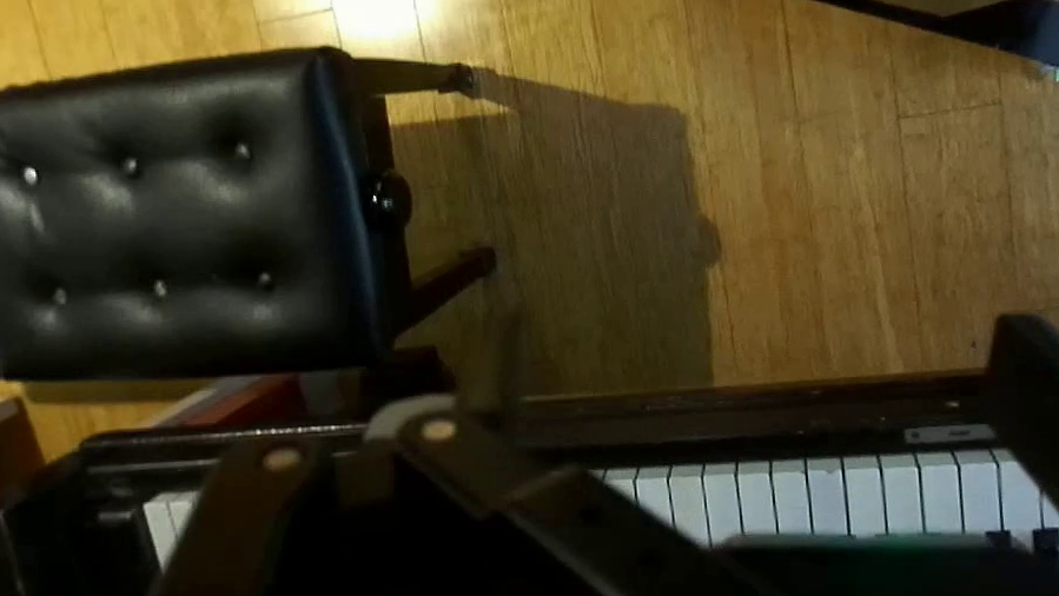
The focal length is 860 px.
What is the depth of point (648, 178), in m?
1.316
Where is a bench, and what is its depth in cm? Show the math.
Location: (160, 219)
Edges: (141, 68), (151, 378)
Span in the image = √((151 - 141)² + (378 - 68)²) = 310 px
Real span ≈ 36.3 cm
Depth = focal length · real span / span in the image = 860 · 36.3 / 310 = 100.7 cm
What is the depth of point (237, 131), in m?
0.935
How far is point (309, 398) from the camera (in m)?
1.482
